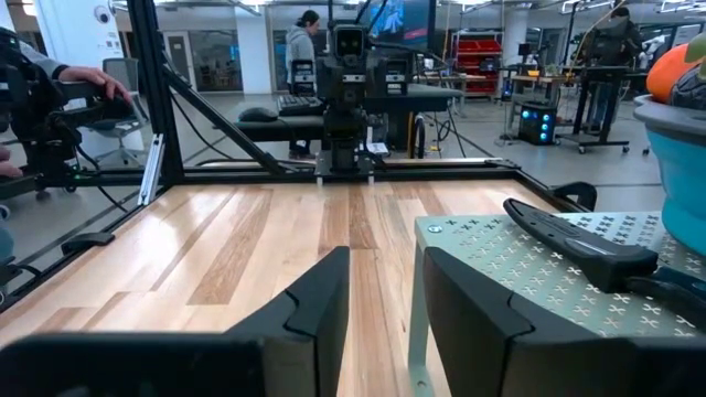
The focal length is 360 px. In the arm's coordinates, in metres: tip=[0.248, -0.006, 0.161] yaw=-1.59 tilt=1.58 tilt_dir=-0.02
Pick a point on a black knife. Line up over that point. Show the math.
Black knife: at (621, 268)
Where the gripper would land: below the picture
Error right in the picture ≈ 0.114 m
Error up in the picture ≈ 0.049 m
Picture right, in the arm's axes = (cos(yaw), sin(yaw)) = (cos(-1.59), sin(-1.59)) = (-0.019, -1.000)
Picture up, in the arm's axes = (-sin(yaw), cos(yaw)) = (1.000, -0.019)
Move = error right × picture right + error up × picture up = 0.114 × (-0.019, -1.000) + 0.049 × (1.000, -0.019) = (0.047, -0.115) m
New position = tip + move = (0.248, -0.006) + (0.047, -0.115) = (0.295, -0.121) m
Length of the move = √(0.047² + (-0.115)²) = 0.124 m
Already lined up (within 0.02 m)? 0.124 ≥ 0.02, so no
